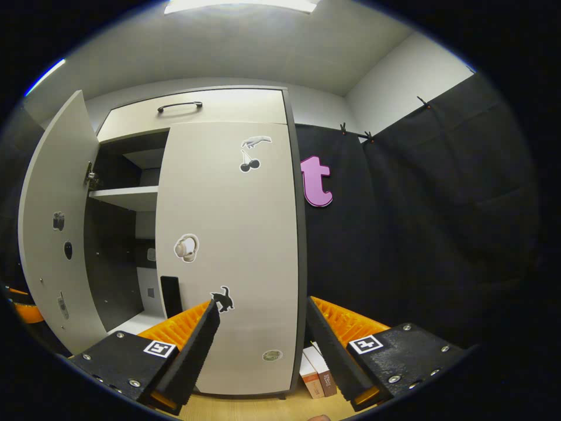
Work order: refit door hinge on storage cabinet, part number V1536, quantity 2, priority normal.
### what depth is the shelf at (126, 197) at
339mm

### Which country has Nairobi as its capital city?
Nairobi is the capital city of Kenya.

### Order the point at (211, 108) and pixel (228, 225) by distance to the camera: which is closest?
pixel (228, 225)

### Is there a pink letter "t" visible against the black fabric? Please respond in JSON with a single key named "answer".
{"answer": "yes"}

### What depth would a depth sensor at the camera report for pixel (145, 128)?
319mm

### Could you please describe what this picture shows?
The picture shows a wide-angle view of a two-jaw gripper with orange inner surfaces in front of a light-coloured cabinet with stickers, beside black fabric on which a pink letter is displayed.

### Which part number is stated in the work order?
V1536

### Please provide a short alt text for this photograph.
A robotic gripper faces a pale cabinet decorated with stickers, with one door standing open.

